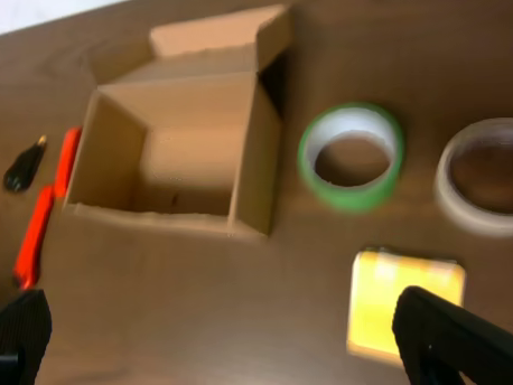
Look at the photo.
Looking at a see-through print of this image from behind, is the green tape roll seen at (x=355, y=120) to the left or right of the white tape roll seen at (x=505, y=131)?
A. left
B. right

B.

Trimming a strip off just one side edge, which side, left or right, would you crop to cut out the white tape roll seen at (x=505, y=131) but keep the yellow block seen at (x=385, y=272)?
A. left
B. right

B.

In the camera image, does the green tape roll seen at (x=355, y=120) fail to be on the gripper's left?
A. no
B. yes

B.

